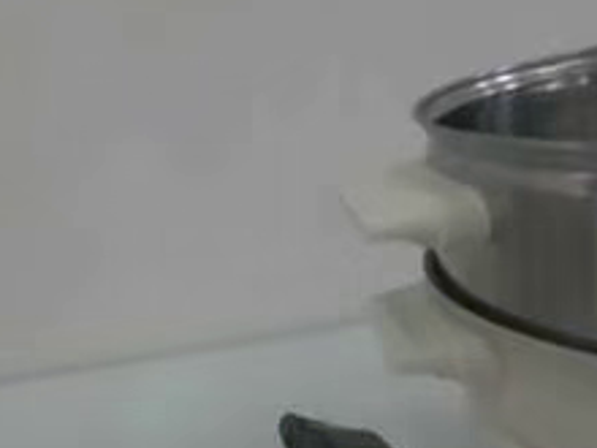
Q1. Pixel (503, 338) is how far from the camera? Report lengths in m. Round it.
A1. Maybe 0.37 meters.

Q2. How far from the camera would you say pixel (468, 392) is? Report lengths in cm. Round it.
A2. It's 40 centimeters away.

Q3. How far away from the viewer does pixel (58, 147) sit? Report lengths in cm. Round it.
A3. Around 64 centimeters.

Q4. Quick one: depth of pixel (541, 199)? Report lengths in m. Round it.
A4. Close to 0.34 meters.

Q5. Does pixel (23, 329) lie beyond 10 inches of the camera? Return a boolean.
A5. True

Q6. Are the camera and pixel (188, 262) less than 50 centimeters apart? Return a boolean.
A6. False

